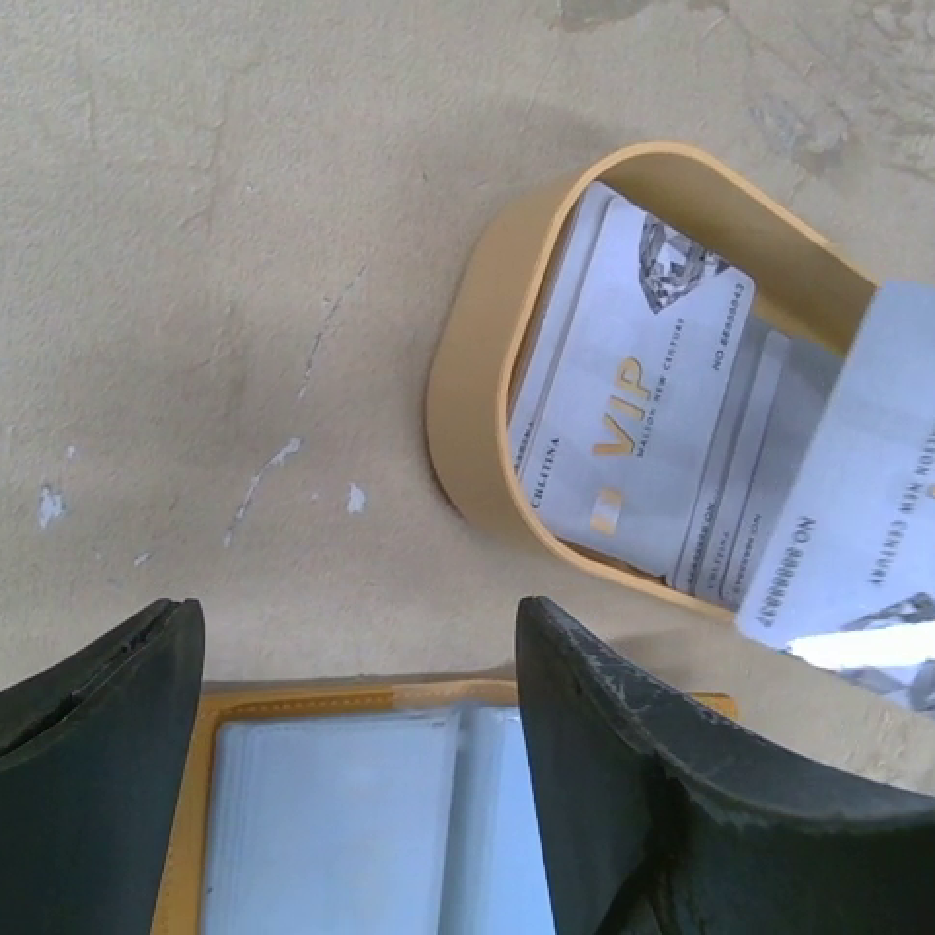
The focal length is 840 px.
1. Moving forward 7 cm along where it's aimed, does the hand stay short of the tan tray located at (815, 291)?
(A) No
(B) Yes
B
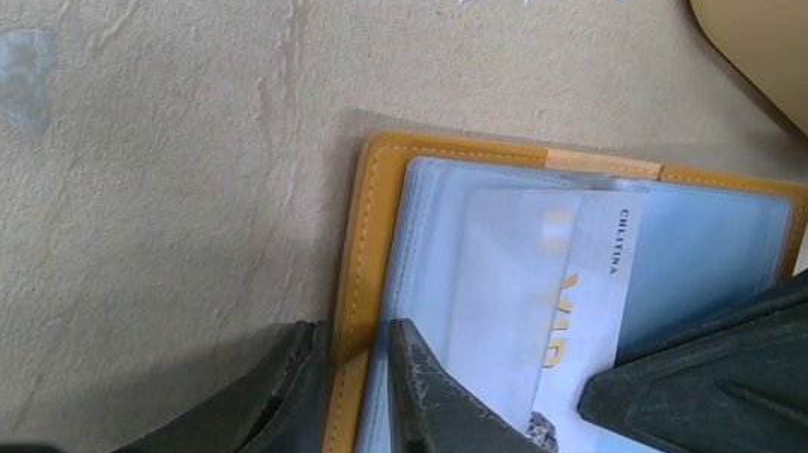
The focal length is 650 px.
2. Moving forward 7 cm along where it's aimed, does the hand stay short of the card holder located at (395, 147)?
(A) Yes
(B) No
B
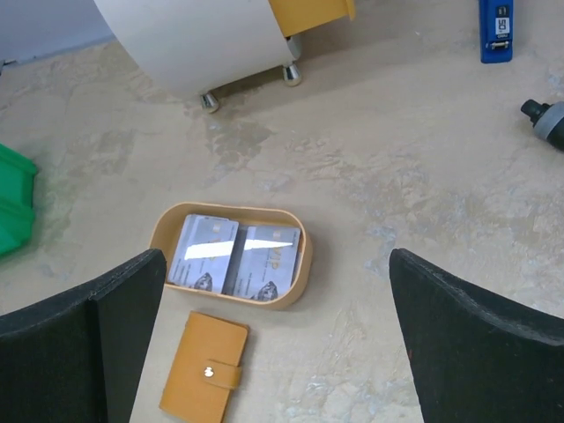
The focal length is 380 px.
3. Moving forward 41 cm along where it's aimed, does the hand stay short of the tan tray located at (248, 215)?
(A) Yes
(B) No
B
